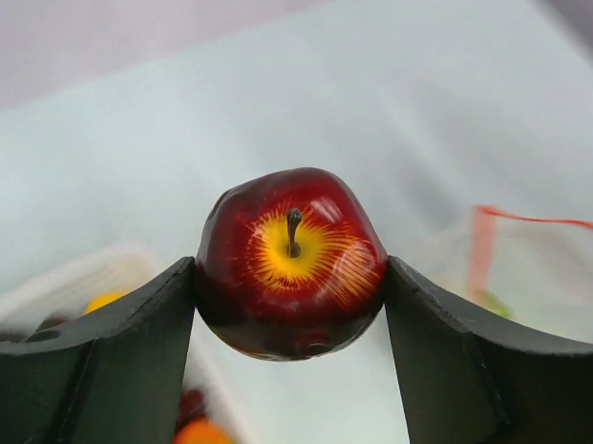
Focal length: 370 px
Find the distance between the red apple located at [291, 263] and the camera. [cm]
11.5 cm
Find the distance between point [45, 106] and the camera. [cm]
53.3 cm
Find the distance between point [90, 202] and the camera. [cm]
48.9 cm
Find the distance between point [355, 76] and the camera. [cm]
61.5 cm
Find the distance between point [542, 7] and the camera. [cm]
72.8 cm
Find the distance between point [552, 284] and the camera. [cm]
52.6 cm
